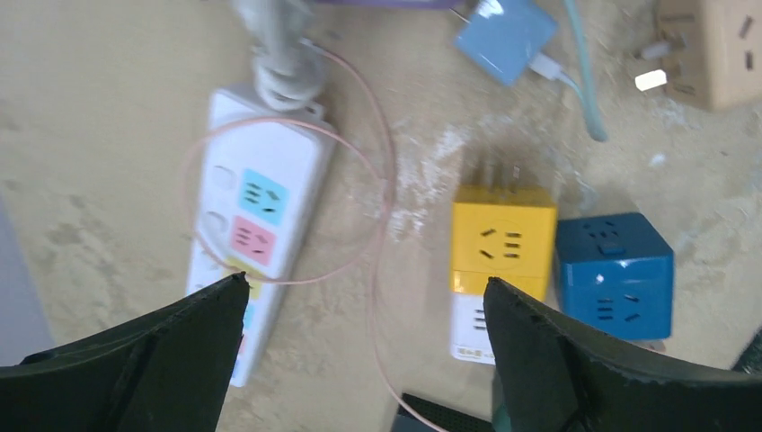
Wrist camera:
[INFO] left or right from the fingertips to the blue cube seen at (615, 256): right
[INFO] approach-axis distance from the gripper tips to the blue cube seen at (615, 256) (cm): 4.9
